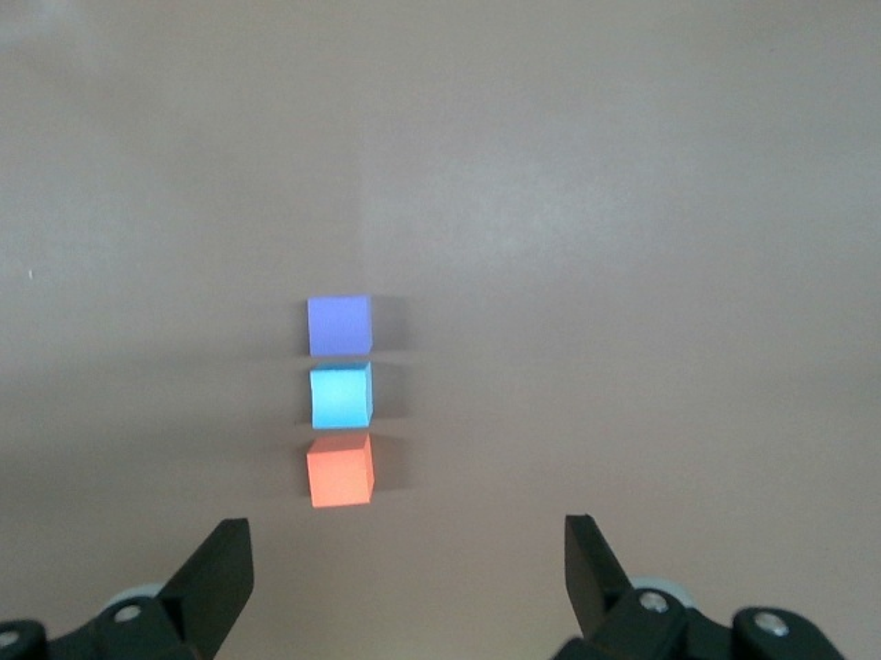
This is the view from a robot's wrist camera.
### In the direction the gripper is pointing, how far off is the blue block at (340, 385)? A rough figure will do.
around 40 cm

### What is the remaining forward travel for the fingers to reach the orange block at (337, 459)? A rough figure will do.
around 40 cm

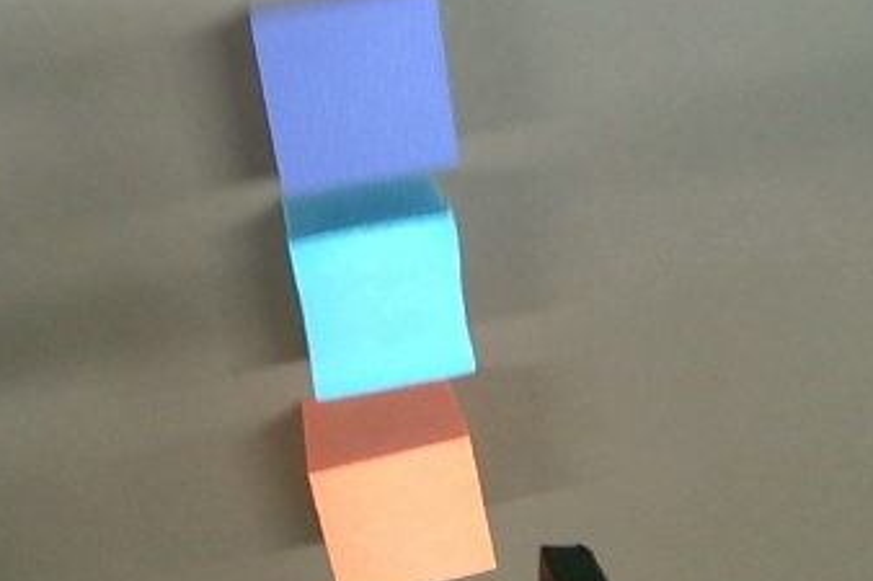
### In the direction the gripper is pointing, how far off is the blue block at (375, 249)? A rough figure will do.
around 19 cm

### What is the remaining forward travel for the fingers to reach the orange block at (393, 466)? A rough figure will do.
around 20 cm

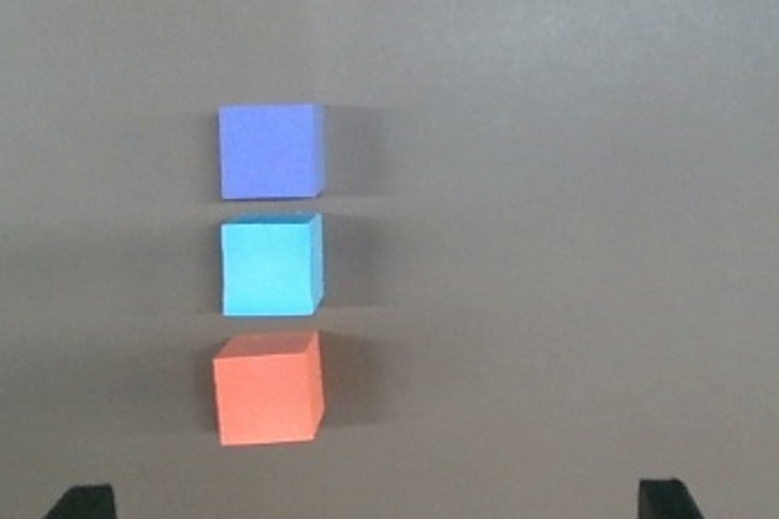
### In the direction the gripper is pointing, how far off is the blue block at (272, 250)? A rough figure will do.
around 42 cm

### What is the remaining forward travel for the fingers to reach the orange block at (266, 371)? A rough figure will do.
around 41 cm

